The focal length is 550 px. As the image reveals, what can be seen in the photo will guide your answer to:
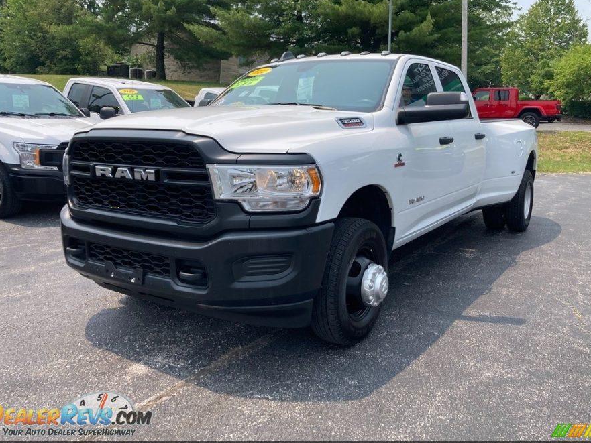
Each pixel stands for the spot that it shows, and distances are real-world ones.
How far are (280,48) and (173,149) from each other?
78.5 ft

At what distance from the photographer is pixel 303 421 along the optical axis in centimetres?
269

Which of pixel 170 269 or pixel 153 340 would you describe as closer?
pixel 170 269

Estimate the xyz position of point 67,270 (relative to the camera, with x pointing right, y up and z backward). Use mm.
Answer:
(-2065, -443, -4986)

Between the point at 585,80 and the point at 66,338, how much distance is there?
37.8 metres

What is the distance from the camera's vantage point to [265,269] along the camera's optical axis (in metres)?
2.83

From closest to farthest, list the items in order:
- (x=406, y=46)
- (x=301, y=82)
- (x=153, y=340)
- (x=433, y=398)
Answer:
(x=433, y=398) < (x=153, y=340) < (x=301, y=82) < (x=406, y=46)

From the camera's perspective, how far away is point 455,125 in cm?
492

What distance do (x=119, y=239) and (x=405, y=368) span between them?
1.80 metres

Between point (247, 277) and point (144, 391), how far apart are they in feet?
2.74

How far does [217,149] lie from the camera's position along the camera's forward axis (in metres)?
2.81

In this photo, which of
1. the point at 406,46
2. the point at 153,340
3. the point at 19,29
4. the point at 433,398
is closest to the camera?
the point at 433,398

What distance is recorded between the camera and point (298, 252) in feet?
9.24

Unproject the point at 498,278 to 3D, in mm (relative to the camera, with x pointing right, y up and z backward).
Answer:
(1847, -519, -4992)

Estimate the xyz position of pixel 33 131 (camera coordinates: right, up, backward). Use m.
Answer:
(-3.29, 1.14, -6.89)

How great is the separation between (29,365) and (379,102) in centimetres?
284

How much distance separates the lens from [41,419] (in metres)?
2.70

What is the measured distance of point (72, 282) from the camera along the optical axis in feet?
15.3

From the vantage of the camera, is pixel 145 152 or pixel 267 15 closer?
pixel 145 152

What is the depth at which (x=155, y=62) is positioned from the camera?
36.8 meters

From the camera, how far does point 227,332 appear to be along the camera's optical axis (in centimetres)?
369

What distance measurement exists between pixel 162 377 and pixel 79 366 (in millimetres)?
516

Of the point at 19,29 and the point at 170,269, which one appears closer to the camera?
the point at 170,269
